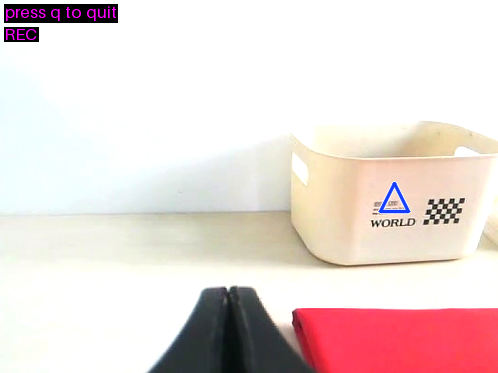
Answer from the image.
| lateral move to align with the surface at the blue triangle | Right by 7.6 inches |
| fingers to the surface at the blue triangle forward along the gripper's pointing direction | 15.4 inches |
